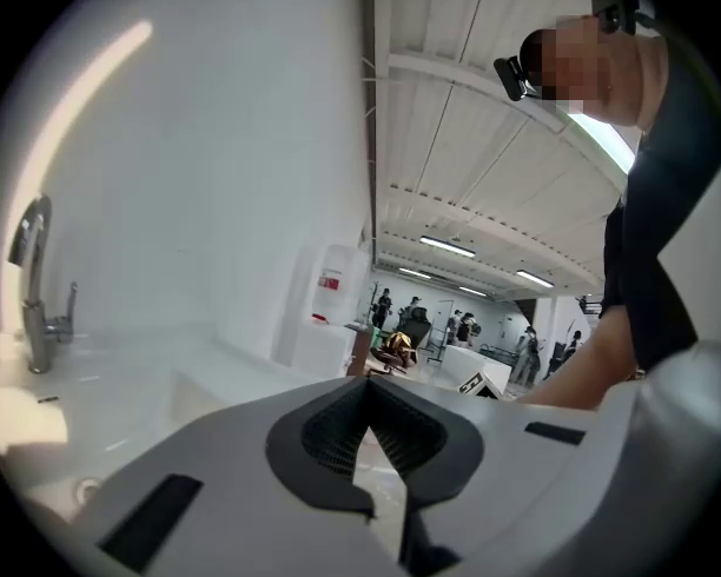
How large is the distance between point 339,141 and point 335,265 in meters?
0.978

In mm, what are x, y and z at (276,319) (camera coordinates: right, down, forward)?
(-493, 182, 988)

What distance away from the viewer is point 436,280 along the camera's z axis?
17.515 feet

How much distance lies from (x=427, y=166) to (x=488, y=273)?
4.358m

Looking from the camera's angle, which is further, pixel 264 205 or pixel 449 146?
pixel 449 146

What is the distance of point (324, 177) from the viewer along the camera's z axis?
1104 mm

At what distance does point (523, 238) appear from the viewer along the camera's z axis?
2.587 m

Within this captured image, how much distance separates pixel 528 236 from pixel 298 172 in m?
3.872

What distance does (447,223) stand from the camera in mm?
3246

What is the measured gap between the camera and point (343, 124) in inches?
41.64

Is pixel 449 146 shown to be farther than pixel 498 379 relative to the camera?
No

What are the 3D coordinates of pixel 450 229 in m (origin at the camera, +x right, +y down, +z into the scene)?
(1.897, -1.269, 3.428)

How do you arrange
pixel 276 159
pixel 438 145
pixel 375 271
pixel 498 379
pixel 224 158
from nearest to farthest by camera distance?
pixel 224 158 < pixel 276 159 < pixel 438 145 < pixel 498 379 < pixel 375 271

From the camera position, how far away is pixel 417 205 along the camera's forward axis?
107.50 inches

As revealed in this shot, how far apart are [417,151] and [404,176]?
0.540 metres

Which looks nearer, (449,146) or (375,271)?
(449,146)

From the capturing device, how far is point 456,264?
5.015 metres

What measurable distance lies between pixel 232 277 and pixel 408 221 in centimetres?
378.2

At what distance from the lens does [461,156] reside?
5.484 ft

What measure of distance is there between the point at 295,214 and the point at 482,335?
6.422m

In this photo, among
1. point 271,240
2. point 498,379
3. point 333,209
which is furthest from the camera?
point 498,379

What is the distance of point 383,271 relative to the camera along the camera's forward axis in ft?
18.177

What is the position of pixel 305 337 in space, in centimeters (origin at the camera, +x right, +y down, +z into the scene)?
(-29.9, 26.5, 93.4)
